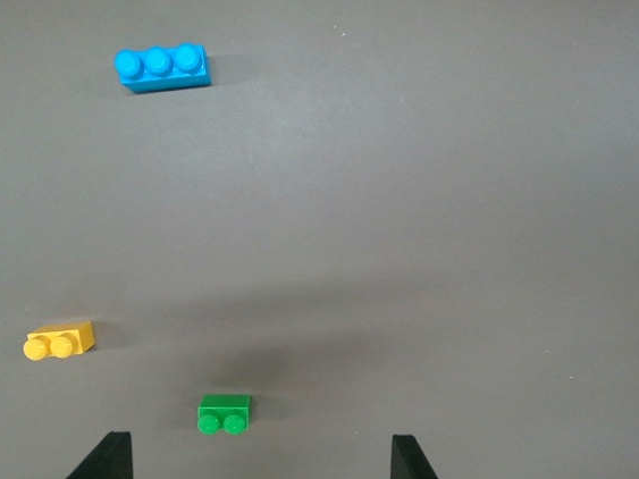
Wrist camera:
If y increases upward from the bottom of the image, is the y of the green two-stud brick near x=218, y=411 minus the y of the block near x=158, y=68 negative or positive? negative
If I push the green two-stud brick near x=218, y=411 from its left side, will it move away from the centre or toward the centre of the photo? toward the centre
